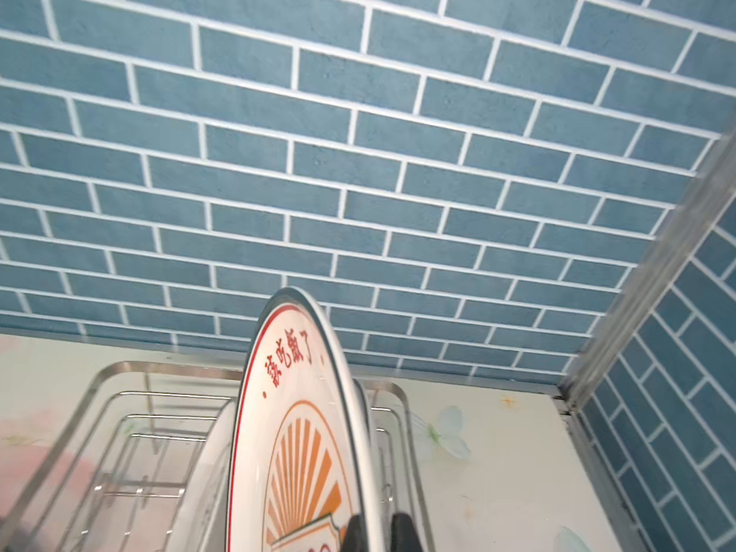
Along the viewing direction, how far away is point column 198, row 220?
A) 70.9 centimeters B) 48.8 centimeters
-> B
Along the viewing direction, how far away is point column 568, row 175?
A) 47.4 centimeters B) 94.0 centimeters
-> A
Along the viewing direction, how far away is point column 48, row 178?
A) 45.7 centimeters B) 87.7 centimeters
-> A
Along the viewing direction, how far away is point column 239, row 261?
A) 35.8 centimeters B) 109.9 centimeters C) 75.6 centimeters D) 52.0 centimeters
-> D
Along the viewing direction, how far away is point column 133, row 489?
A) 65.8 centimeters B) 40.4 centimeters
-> B
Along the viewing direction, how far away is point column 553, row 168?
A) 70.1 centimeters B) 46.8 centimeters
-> B
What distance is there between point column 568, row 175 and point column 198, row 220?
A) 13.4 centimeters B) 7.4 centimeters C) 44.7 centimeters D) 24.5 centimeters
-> C
